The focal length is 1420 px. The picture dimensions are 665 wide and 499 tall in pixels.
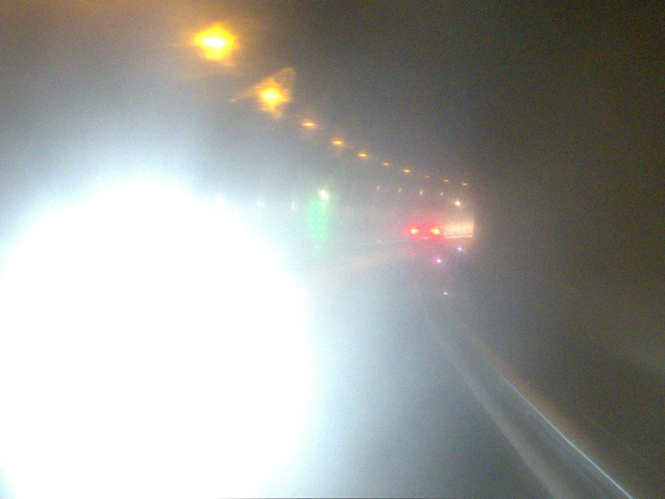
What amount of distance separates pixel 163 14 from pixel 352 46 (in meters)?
6.74

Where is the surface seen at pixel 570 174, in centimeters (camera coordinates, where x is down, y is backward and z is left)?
(-106, -2017, -338)

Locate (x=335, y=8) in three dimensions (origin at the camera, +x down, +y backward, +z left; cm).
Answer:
(-393, -2336, -4)

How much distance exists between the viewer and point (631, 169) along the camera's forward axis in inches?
604

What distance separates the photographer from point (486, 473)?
9.05m

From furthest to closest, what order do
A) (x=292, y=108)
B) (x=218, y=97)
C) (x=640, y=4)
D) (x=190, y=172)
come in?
(x=190, y=172)
(x=292, y=108)
(x=218, y=97)
(x=640, y=4)

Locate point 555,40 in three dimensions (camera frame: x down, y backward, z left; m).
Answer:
(-2.77, -19.03, -2.98)

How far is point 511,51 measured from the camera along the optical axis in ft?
78.5

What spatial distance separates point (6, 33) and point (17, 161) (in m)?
5.59

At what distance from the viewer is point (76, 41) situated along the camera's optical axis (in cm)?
2689

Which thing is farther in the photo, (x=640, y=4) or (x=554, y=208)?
(x=554, y=208)

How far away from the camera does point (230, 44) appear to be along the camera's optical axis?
2644 centimetres

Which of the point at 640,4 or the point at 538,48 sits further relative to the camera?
the point at 538,48

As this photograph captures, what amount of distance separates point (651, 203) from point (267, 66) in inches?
735

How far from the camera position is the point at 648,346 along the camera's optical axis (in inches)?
537

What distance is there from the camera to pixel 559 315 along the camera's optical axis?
65.5 feet

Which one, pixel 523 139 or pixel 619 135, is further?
pixel 523 139

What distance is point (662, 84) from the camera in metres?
13.6

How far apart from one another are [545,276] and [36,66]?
1205 cm

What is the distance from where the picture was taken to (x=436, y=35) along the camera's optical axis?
2641cm

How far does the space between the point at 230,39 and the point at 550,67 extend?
25.4 feet

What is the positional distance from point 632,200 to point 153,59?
16641 mm

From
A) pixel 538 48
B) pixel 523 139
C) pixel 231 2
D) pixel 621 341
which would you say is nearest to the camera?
pixel 621 341
